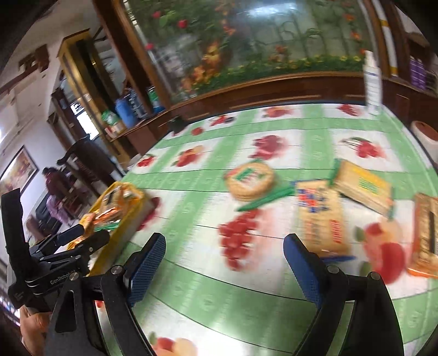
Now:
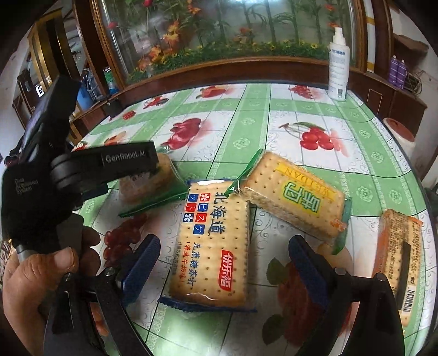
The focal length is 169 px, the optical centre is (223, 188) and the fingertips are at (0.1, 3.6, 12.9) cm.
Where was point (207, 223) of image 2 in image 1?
[317, 206]
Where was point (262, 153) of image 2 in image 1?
[340, 161]
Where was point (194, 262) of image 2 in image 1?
[315, 230]
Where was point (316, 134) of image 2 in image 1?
[366, 146]
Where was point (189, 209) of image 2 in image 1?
[301, 198]
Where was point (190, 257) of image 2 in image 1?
[311, 227]
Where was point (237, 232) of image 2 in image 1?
[338, 210]
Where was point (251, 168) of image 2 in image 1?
[336, 171]
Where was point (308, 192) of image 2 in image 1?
[371, 183]
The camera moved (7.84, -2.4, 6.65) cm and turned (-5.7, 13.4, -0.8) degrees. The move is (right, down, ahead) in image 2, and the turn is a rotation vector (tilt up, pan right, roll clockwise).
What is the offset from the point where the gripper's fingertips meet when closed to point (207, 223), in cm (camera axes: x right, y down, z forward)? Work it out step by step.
Match in image 1: (317, 206)
Lens distortion: too large to triangulate
Estimated depth ~ 12.9 cm
Right of the camera = (x - centre x) * depth / focal length = (207 - 223) * 12.9 / 169 = -1.2 cm
Down from the camera = (y - centre y) * depth / focal length = (223 - 188) * 12.9 / 169 = 2.7 cm
From the fingertips = (right, down, depth) - fingertips = (-1.2, 2.7, 12.9) - (0.1, 3.6, 12.9) = (-1.3, -0.9, 0.0) cm
Between the fingers? yes
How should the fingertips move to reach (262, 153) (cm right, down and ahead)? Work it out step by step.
Match in image 1: (340, 161)
Lens distortion: too large to triangulate
Estimated depth ~ 14.5 cm
Right of the camera ~ 3.5 cm
Down from the camera ~ -3.1 cm
From the fingertips = (right, down, depth) - fingertips = (3.5, -3.1, 14.5) - (0.1, 3.6, 12.9) = (3.4, -6.7, 1.6) cm
Between the fingers? no
